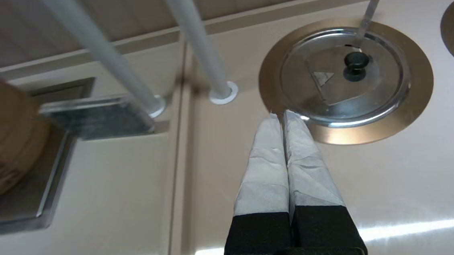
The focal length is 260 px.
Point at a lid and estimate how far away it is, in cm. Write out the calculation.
Pixel: (340, 100)
Endpoints: (280, 77), (410, 77)
Span in pixels = 410 - 280 = 130 px
True span: about 22.6 cm
Depth = focal length * true span / span in pixels = 260 * 22.6 / 130 = 45.2 cm
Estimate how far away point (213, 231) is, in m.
0.38
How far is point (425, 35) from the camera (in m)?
0.49
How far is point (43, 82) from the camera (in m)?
0.63
